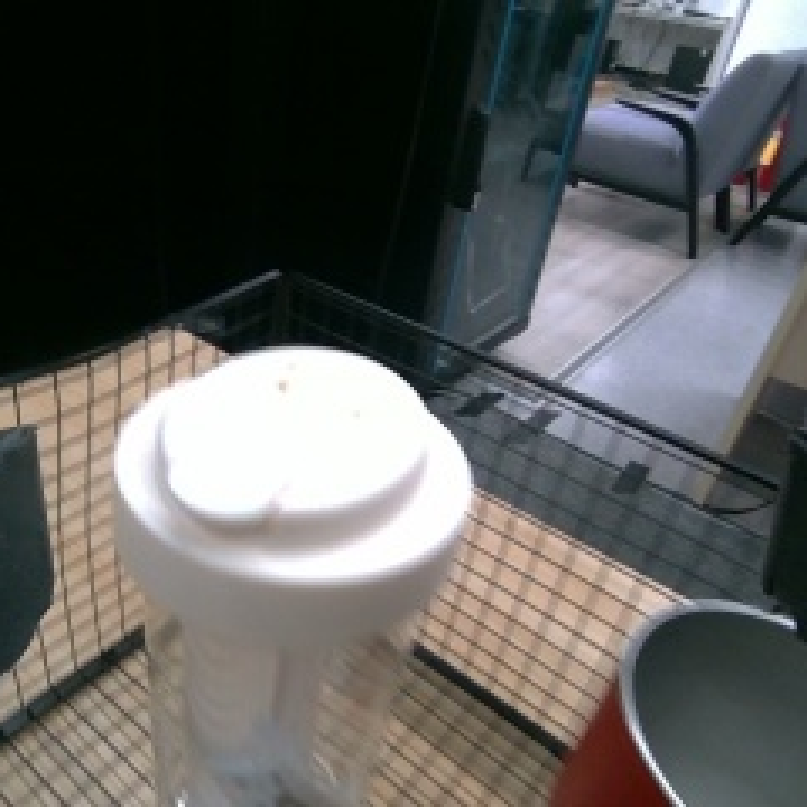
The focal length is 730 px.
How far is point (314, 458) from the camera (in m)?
0.15
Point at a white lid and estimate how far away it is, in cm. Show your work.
Location: (294, 472)
Edge pixels: (119, 495), (469, 495)
Size in pixels = 469 - 119 = 350 px
Physical size ≈ 7.7 cm
Depth = focal length * physical size / size in pixels = 730 * 7.7 / 350 = 16.1 cm
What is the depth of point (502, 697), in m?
0.33
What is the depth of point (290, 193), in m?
1.47
